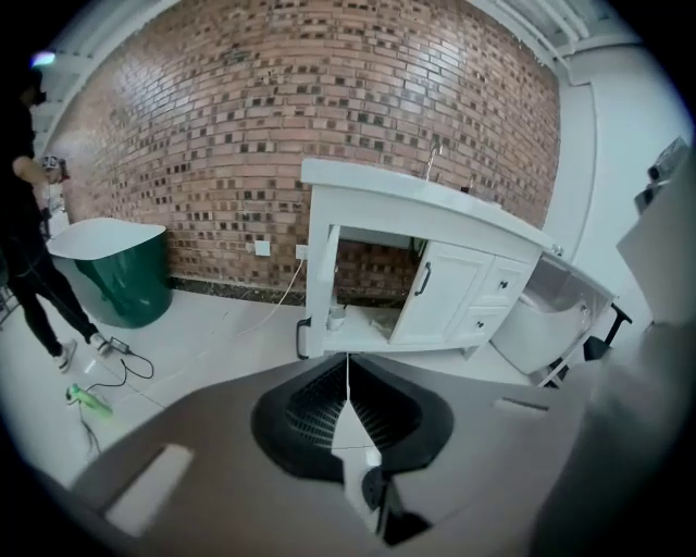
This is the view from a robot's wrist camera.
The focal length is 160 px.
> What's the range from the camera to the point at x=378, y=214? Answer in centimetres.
39.7 centimetres
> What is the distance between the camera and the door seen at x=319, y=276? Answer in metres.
0.475 metres
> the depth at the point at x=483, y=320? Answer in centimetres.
64.5 centimetres
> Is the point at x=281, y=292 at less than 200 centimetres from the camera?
yep
